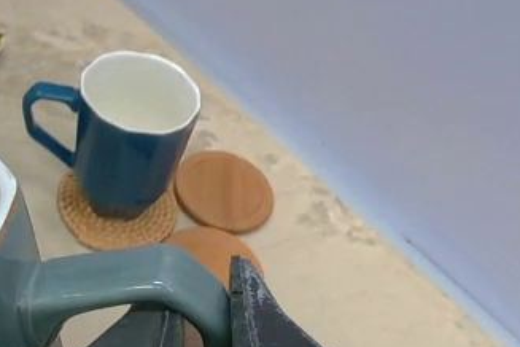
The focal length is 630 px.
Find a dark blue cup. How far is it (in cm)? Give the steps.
Pixel: (134, 104)
Edge pixels: (69, 165), (180, 68)
Span in pixels = √((180 - 69)² + (165 - 68)²) = 147 px
Physical span ≈ 10.9 cm
Distance = focal length · physical span / span in pixels = 630 · 10.9 / 147 = 46.7 cm
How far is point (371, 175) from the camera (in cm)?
60.9
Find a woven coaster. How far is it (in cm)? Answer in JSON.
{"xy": [102, 234], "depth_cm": 48.7}
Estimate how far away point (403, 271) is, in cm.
55.7
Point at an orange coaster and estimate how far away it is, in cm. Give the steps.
Pixel: (223, 191)
Edge pixels: (175, 191), (272, 191)
Span in pixels = 272 - 175 = 97 px
Physical span ≈ 9.0 cm
Distance = focal length · physical span / span in pixels = 630 · 9.0 / 97 = 58.5 cm
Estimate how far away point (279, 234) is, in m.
0.544
